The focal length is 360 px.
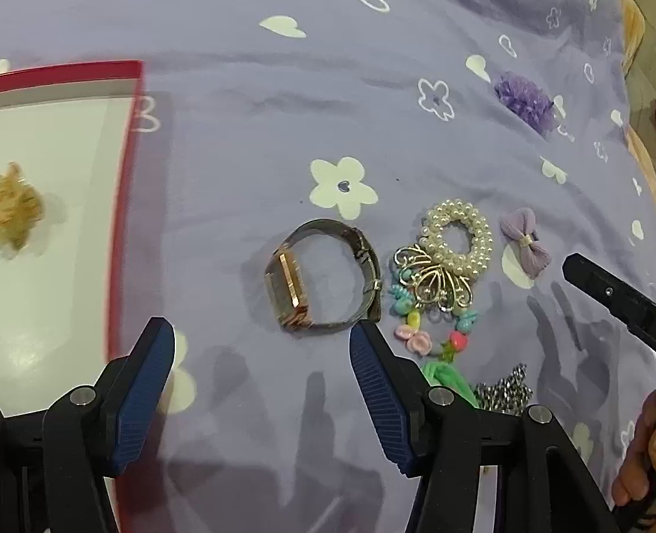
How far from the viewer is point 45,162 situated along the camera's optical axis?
158 millimetres

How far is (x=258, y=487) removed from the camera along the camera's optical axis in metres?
0.14

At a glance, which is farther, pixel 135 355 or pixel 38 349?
pixel 38 349

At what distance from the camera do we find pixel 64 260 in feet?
0.48

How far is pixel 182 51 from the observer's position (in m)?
0.21

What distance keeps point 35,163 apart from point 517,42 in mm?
611

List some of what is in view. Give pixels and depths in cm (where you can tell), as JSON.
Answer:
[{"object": "red tray", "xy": [126, 200]}, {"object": "bed", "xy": [279, 24], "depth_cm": 24.2}]

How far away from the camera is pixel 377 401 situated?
0.298ft

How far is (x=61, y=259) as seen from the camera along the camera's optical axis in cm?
14.5

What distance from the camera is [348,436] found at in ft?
0.53

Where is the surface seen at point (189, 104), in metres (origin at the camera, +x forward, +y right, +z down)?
(0.201, -0.085, -0.103)

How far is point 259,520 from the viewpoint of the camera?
130mm

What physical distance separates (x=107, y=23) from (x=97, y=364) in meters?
0.24

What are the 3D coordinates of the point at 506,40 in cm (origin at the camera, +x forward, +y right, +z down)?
(41.3, 28.3, -31.9)

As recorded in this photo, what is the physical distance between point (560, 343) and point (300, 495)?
213 mm

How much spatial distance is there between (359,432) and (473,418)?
0.10 metres

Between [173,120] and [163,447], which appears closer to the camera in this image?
[163,447]

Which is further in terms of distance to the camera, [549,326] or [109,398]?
[549,326]
